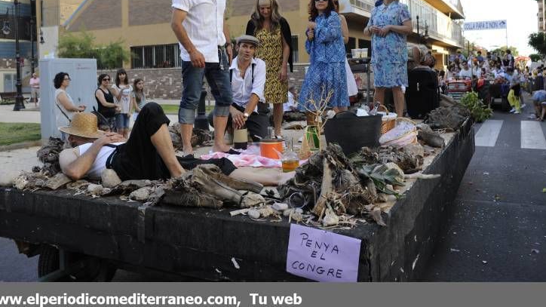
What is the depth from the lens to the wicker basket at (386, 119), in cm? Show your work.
Edges: (380, 105), (384, 133)
Real size across the view ≈ 27.2 cm
Size in pixels = sqrt((384 - 380)^2 + (133 - 105)^2) = 28 px
Focal length ≈ 500 px
Depth = focal length * real size / size in pixels = 500 * 27.2 / 28 = 485.7 cm
